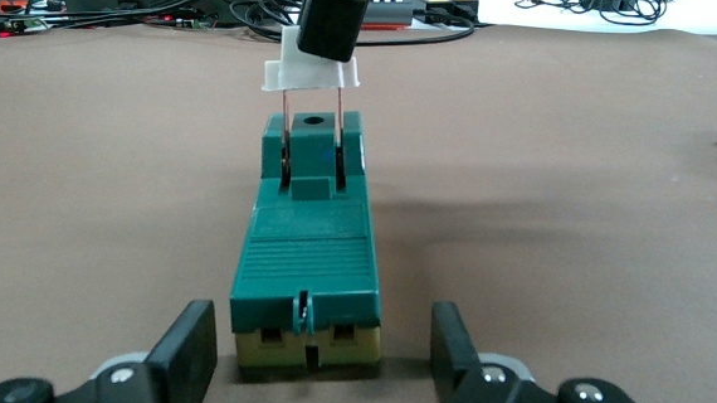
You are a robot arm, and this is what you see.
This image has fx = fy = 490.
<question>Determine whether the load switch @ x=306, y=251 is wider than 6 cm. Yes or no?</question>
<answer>no</answer>
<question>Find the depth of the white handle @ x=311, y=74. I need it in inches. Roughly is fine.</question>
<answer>8 in or so.</answer>
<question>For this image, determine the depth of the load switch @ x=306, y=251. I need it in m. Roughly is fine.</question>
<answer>The depth is 0.16 m.</answer>
